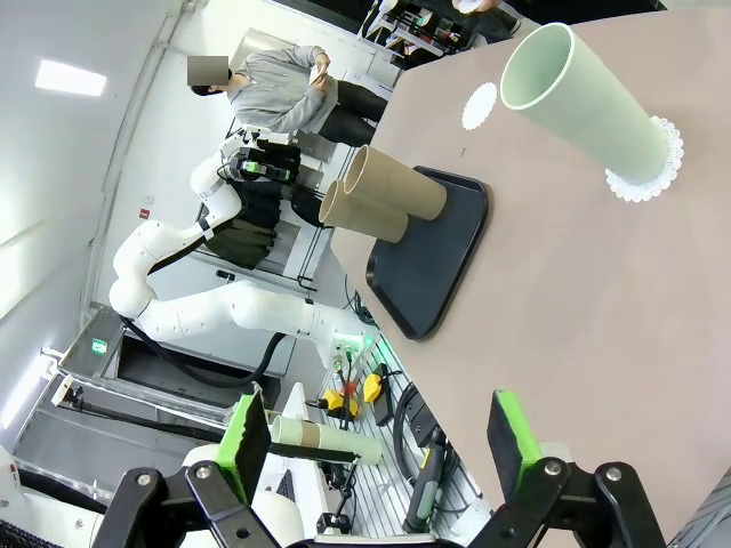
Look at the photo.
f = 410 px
1. Need depth of pixel [456, 322] from the camera. Use cm. Digits only.
56.1
2. Pixel [621, 425] — depth? Use cm. Digits only.
29.0
3. Is pixel [675, 146] or pixel [134, 255] the nearer one?
pixel [675, 146]
4. Which of pixel [223, 248] and pixel [64, 59] is at the front, depth-wise?
pixel [64, 59]
